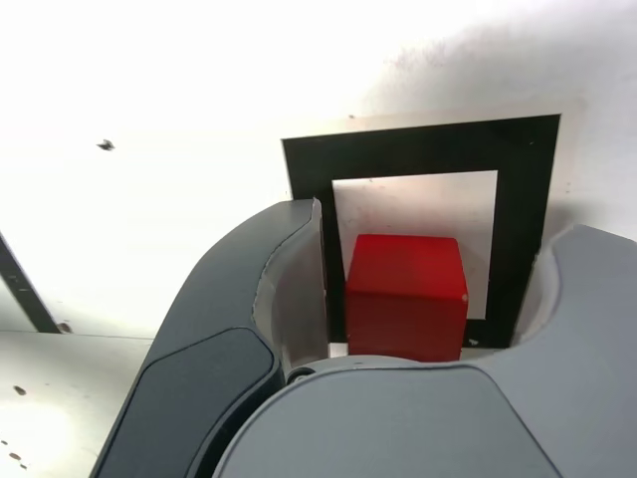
For the surface at [150, 257] versus the surface at [392, 208], the deeper object is the surface at [150, 257].
Along the camera's viewing axis, the surface at [525, 260] is 15.6 cm out.
distance from the surface at [246, 120] to the surface at [476, 203] is roughly 9.4 cm
Looking through the camera, the surface at [476, 203] is about 14.8 cm away.
In this image, the depth of the surface at [246, 120] is roughly 15.1 cm.
The estimated distance from the surface at [460, 195] to the surface at [525, 260] is 4.0 cm.
The surface at [375, 250] sits 15.2 cm from the camera.
